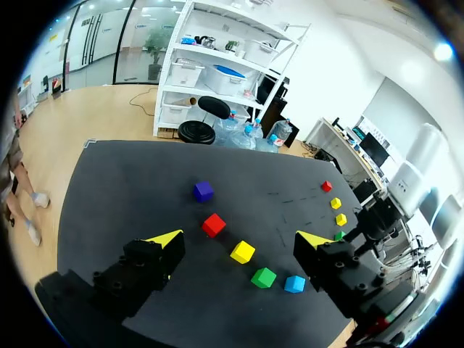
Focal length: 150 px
Width-wise, the end blue cube at (x=204, y=192) comes in at 3.9 centimeters.
Along the camera's viewing axis, the end blue cube at (x=204, y=192) is 30.0 centimeters out.
The camera sees the green cube at (x=263, y=278) at a depth of 22.3 centimeters.
